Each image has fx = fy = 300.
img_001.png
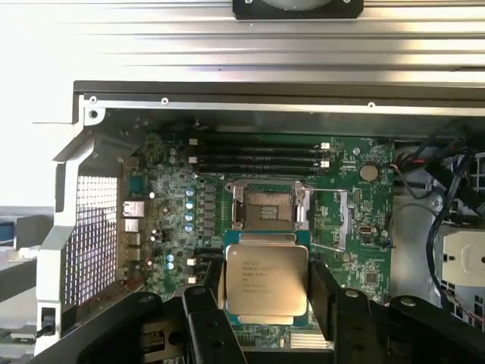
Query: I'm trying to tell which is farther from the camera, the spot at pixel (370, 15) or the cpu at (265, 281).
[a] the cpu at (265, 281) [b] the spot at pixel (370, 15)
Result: [b] the spot at pixel (370, 15)
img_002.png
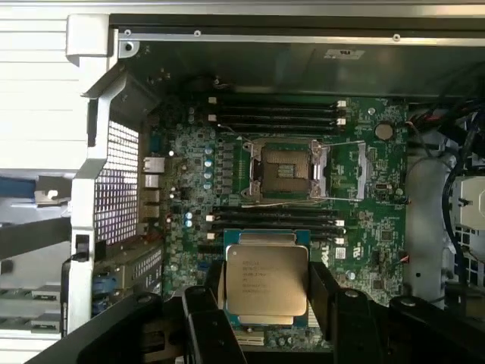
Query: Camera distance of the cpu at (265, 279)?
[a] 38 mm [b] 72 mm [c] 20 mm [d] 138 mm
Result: [d] 138 mm
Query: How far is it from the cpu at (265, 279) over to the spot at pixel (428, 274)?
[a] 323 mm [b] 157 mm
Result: [a] 323 mm
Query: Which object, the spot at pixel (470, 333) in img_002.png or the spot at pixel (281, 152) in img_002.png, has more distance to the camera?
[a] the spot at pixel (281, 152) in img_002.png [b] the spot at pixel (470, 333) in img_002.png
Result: [a] the spot at pixel (281, 152) in img_002.png
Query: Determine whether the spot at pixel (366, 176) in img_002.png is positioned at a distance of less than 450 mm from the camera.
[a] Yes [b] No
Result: [a] Yes
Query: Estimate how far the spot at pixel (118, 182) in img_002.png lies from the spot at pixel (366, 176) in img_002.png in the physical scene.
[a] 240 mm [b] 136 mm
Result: [a] 240 mm
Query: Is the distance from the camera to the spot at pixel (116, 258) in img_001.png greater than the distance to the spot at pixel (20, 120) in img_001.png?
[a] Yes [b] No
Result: [b] No
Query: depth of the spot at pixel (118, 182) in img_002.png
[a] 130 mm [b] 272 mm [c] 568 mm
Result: [b] 272 mm
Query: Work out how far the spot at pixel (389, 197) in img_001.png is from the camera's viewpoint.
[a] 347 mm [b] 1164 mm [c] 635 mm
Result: [a] 347 mm
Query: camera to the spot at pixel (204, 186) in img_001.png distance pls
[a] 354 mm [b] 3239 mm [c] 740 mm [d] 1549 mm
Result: [a] 354 mm
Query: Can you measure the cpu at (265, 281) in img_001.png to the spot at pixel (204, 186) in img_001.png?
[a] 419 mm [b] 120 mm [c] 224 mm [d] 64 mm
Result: [c] 224 mm
